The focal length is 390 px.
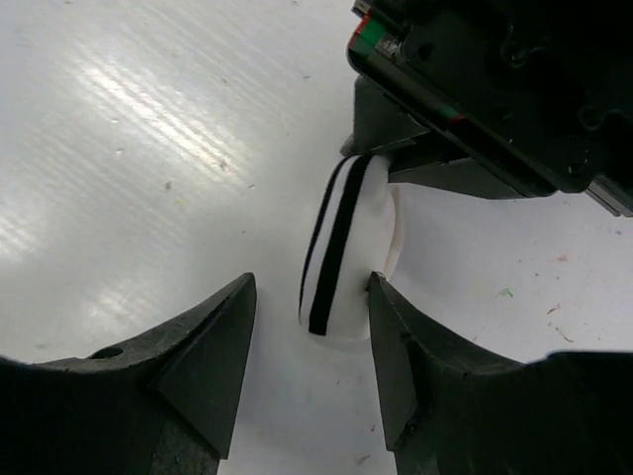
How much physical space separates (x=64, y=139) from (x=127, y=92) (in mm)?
30

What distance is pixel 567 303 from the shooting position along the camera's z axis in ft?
0.681

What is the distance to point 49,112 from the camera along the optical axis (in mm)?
150

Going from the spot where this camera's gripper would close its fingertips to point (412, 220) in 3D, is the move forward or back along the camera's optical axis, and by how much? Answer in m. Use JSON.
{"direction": "forward", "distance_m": 0.037}

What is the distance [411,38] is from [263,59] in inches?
4.41

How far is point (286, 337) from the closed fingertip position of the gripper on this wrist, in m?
0.036

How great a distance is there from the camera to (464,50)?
75 mm

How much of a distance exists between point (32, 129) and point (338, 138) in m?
0.123

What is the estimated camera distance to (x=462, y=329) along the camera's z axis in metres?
0.192

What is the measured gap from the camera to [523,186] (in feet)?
0.303

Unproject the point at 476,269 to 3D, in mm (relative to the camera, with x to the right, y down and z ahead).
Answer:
(76, 17, 194)

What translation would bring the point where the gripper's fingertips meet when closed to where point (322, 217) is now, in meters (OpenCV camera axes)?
(0.005, -0.026, 0.006)

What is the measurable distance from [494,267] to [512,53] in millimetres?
143

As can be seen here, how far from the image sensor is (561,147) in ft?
0.260

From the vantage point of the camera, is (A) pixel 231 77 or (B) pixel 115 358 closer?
(B) pixel 115 358

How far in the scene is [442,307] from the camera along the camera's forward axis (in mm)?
190

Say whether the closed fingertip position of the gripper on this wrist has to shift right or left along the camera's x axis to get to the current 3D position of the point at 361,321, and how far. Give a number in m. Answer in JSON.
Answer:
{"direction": "right", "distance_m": 0.020}

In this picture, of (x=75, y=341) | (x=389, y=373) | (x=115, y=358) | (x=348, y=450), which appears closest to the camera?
(x=115, y=358)

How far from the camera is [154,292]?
0.521 feet

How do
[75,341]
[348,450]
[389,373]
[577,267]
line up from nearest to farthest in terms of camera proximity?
1. [389,373]
2. [75,341]
3. [348,450]
4. [577,267]

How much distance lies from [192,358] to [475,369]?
0.181 feet

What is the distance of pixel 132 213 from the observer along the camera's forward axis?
157mm

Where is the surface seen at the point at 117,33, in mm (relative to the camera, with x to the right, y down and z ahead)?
(-84, -82, 155)

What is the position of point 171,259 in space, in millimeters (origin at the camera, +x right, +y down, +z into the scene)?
(-63, 10, 160)

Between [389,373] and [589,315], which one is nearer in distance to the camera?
[389,373]

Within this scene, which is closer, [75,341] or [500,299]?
[75,341]
